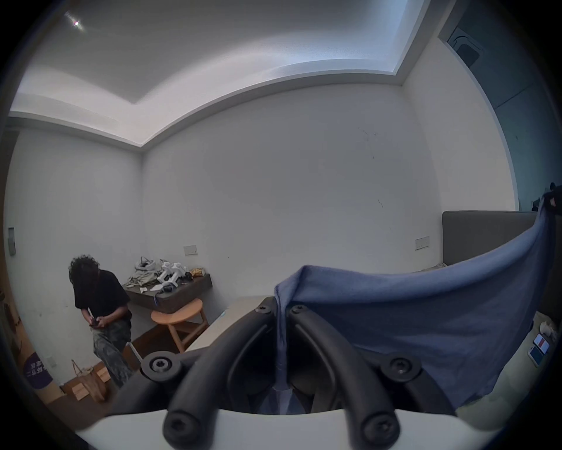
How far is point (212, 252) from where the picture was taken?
Roughly 58.3 in from the viewpoint.
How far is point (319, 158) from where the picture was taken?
Roughly 49.5 in from the viewpoint.
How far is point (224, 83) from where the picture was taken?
Roughly 49.2 in from the viewpoint.
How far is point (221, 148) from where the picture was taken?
Roughly 55.3 in from the viewpoint.
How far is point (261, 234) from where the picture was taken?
Roughly 54.4 in from the viewpoint.
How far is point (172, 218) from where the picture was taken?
Roughly 61.2 in from the viewpoint.
